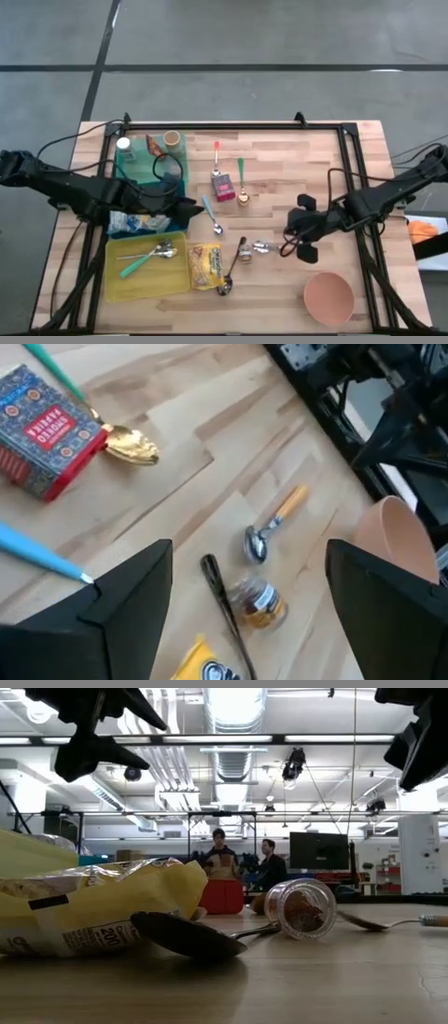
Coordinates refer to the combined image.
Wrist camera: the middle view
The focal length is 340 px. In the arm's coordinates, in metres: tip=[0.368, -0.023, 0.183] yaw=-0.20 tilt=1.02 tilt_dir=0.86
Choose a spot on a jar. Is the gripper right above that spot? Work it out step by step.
Jar: pixel (258, 602)
Where the gripper would land: (67, 620)
Error right in the image ≈ 0.157 m
Error up in the image ≈ 0.026 m
Image right, in the arm's axes = (cos(yaw), sin(yaw)) = (cos(-0.20), sin(-0.20)) = (0.980, -0.199)
Image up, in the arm's axes = (-sin(yaw), cos(yaw)) = (0.199, 0.980)
Move = error right × image right + error up × image up = 0.157 × (0.980, -0.199) + 0.026 × (0.199, 0.980) = (0.159, -0.006) m
New position = tip + move = (0.368, -0.023) + (0.159, -0.006) = (0.527, -0.029) m
Length of the move = √(0.159² + (-0.006)²) = 0.159 m
Lined up (within 0.02 m)? 0.159 ≥ 0.02, so no
